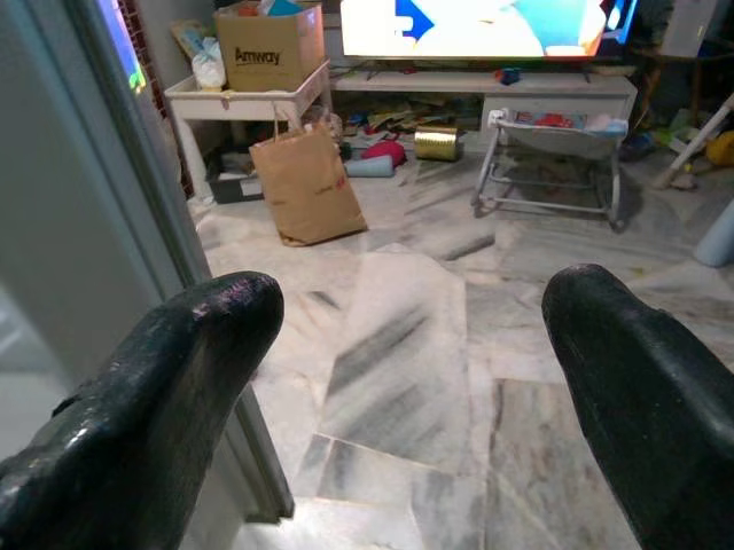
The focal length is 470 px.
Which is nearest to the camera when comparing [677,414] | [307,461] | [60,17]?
[677,414]

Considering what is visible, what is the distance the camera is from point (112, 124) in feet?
0.989

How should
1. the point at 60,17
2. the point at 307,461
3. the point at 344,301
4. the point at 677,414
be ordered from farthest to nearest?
the point at 344,301, the point at 307,461, the point at 60,17, the point at 677,414

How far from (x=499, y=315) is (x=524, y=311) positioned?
7.3 cm

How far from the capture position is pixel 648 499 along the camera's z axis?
2.75 inches

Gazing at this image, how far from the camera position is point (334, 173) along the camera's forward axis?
1.484 meters

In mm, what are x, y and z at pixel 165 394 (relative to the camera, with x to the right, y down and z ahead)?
(-27, 17, 62)

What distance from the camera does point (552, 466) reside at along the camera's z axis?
0.915m

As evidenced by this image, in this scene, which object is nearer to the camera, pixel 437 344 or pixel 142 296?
pixel 142 296

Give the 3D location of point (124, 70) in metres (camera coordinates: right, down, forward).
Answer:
(-0.155, -0.128, 0.293)

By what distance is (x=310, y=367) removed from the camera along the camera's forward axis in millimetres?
1146

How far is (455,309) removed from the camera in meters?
1.285

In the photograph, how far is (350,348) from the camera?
1.189m

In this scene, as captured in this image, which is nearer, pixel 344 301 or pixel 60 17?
pixel 60 17

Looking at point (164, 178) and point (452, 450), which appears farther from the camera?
point (452, 450)

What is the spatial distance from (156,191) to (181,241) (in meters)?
0.046

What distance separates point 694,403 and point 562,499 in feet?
3.152

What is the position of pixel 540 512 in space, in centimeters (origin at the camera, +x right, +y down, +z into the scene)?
(31.8, 44.6, 84.8)

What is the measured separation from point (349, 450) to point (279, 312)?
0.933 meters

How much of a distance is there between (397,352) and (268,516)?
530 mm

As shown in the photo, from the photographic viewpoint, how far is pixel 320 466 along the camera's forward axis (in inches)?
36.84

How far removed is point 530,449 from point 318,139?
1.035 metres

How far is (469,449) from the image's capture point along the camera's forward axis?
3.120ft
